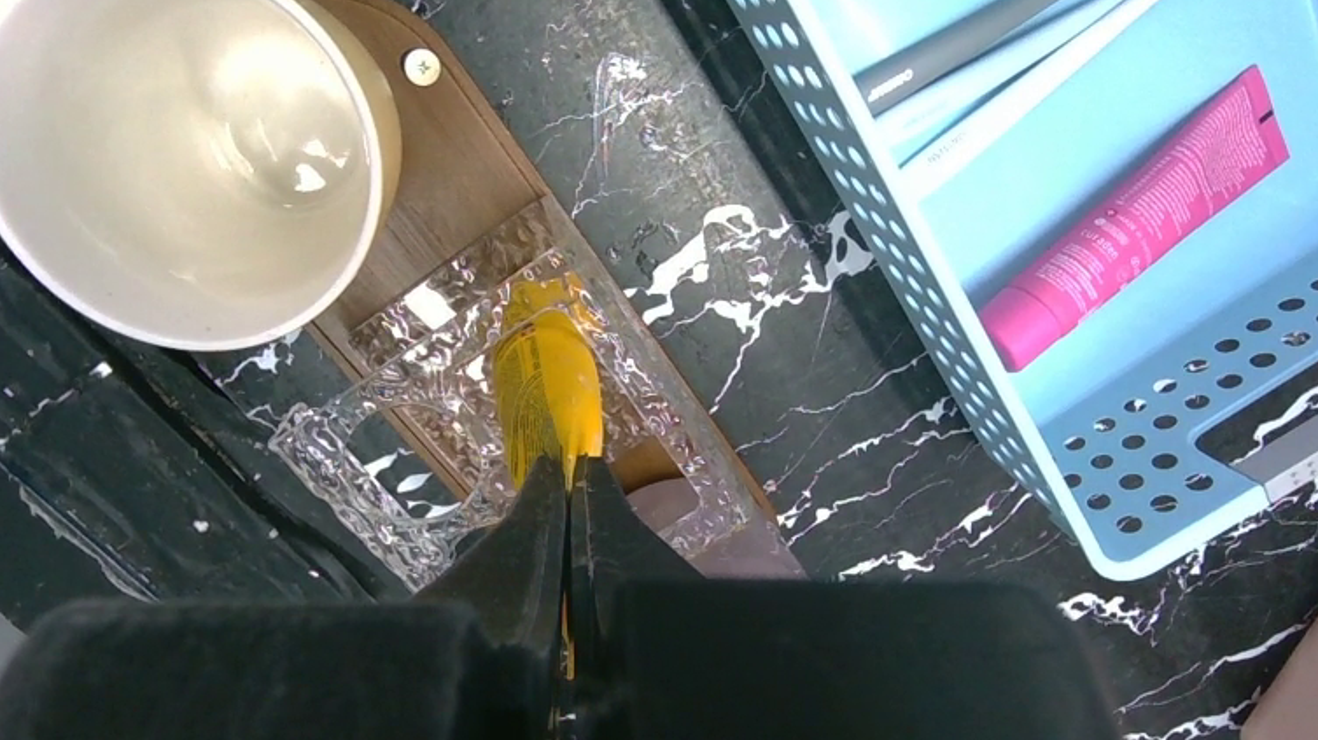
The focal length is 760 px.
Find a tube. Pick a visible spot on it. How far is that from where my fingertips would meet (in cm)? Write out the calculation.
Where the fingertips would meet: pixel (542, 460), depth ≈ 14.9 cm
Tube: pixel (1222, 151), depth ≈ 30.0 cm
Ahead = object depth - fingertip depth = 30.0 - 14.9 = 15.1 cm
Right of the fingertips ≈ 26.4 cm
Down from the fingertips ≈ -10.5 cm
Total distance = √(ahead² + right² + down²) = √(15.1² + 26.4² + (-10.5)²) = 32.2 cm
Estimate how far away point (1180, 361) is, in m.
0.329
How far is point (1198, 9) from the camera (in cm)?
28.9
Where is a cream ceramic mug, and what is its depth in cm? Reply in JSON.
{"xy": [181, 126], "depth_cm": 21.0}
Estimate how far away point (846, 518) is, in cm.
36.1
